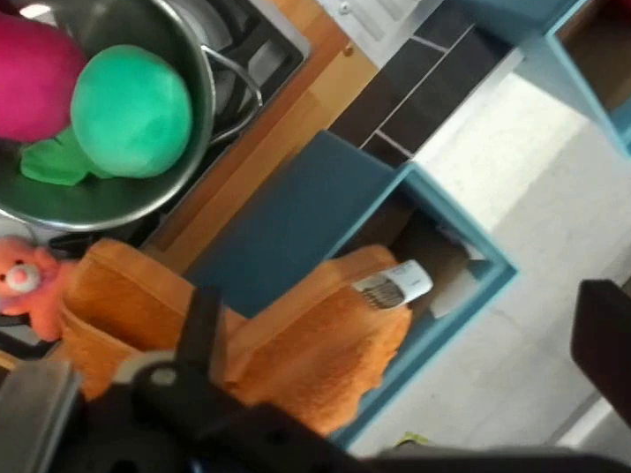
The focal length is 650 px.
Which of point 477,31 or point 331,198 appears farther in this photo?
point 477,31

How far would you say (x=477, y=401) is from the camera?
1526mm

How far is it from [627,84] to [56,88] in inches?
11.33

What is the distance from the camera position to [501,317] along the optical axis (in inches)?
55.93

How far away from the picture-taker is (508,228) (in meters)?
1.305

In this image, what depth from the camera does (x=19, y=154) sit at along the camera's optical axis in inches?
13.95

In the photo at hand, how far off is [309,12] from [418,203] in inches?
5.64

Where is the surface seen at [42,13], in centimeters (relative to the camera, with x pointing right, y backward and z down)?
(-13.2, -31.1, -10.8)

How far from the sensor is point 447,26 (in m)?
0.399

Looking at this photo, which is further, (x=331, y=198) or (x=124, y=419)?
(x=331, y=198)

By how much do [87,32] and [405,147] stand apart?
0.586 ft

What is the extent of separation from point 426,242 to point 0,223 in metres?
0.252

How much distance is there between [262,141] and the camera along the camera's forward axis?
0.423m

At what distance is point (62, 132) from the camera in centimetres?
34.2

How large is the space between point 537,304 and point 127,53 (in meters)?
1.298

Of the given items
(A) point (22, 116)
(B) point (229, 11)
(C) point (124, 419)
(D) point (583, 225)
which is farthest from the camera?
(D) point (583, 225)

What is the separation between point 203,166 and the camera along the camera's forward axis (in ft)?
1.346

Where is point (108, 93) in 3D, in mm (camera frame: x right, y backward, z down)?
(-96, -298, -66)

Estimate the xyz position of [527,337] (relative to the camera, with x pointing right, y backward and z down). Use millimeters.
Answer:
(480, -1480, 230)

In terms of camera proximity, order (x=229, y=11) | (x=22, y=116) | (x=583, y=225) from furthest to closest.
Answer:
(x=583, y=225) → (x=229, y=11) → (x=22, y=116)

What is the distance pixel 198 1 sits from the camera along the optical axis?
0.351 meters

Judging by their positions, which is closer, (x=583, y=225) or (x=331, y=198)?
(x=331, y=198)

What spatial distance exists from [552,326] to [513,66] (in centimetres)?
125.2
